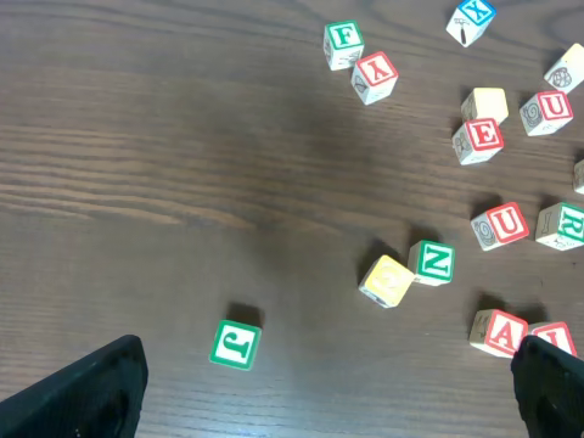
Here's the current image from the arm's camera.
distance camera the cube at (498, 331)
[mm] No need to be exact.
291
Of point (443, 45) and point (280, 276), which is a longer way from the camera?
point (443, 45)
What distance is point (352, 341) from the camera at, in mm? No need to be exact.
318
